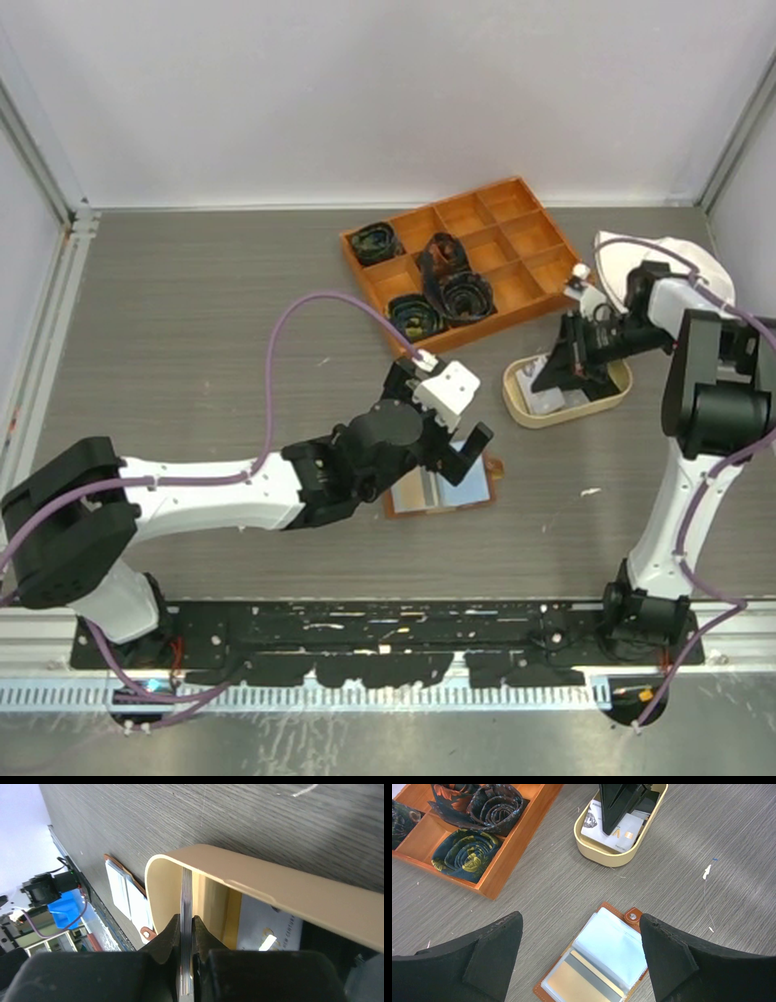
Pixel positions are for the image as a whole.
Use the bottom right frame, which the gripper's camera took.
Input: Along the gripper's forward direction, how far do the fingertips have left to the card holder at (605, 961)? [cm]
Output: 1.6 cm
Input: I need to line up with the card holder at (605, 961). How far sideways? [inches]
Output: 1.2 in right
